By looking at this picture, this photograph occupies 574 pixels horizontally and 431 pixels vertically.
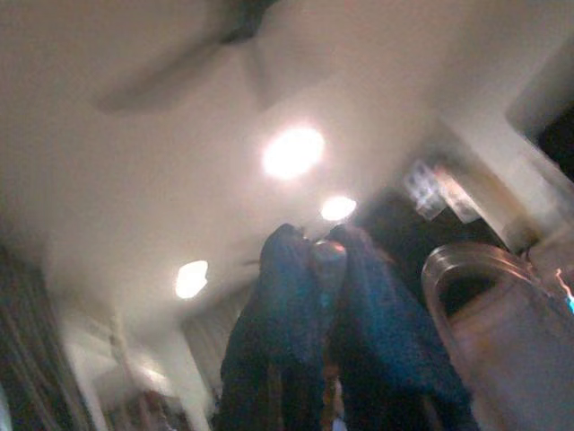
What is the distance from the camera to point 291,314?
2.58 inches

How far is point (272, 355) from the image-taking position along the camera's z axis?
0.061m

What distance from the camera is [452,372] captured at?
0.199 feet

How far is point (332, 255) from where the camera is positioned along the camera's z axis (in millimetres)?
81

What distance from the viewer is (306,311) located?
0.067 metres

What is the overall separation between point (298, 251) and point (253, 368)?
0.027 m

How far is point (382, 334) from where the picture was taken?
0.211ft

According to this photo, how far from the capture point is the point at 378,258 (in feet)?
0.253

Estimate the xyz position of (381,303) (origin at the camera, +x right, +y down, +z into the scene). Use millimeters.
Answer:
(18, 16, 68)

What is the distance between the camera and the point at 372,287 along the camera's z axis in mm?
71

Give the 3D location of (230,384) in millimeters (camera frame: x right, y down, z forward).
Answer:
(-10, 29, 62)

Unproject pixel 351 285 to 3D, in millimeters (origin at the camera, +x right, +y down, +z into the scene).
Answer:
(13, 14, 75)

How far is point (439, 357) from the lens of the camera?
0.061 meters
